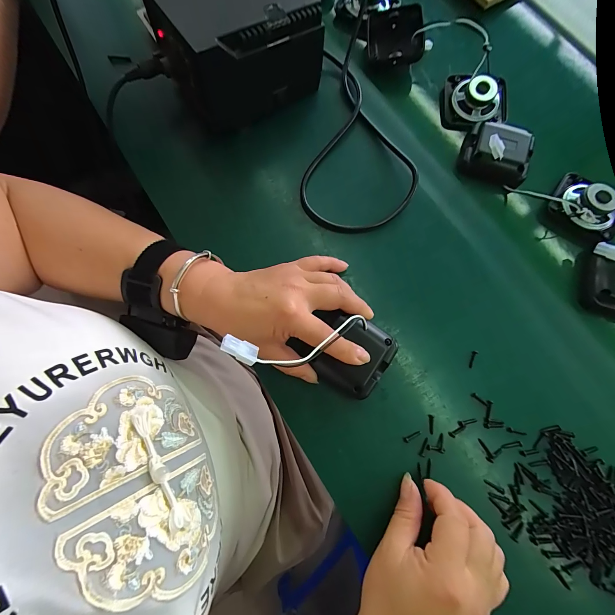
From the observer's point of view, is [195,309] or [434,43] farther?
[434,43]

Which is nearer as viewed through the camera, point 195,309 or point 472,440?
point 195,309

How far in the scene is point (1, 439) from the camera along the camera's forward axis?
15.1 centimetres

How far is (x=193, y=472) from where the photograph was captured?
21.7cm

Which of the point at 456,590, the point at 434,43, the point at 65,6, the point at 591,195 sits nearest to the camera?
the point at 456,590

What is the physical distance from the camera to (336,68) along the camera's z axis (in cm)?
35.6

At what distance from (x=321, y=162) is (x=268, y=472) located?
0.381 metres

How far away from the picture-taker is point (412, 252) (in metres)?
0.304

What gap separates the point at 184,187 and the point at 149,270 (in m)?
0.198

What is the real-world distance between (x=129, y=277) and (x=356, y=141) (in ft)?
0.897

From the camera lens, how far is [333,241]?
0.309 m

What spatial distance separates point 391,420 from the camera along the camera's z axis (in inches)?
10.55

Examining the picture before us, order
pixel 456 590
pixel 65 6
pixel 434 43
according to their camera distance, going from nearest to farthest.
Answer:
pixel 456 590 → pixel 434 43 → pixel 65 6

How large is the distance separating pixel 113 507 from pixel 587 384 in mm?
394

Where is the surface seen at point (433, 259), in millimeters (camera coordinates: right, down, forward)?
(129, -50, 305)

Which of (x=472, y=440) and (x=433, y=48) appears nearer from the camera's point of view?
(x=472, y=440)

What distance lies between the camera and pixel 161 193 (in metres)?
0.391

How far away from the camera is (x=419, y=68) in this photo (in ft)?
1.247

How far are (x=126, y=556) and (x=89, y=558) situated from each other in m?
0.017

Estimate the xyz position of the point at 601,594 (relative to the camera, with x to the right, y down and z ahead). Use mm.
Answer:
(238, 232, 239)

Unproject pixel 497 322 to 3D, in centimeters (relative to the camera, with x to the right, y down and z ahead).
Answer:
(18.4, 1.5, 28.6)

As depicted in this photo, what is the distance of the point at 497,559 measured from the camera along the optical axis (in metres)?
0.212

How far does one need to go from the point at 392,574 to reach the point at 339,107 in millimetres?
439
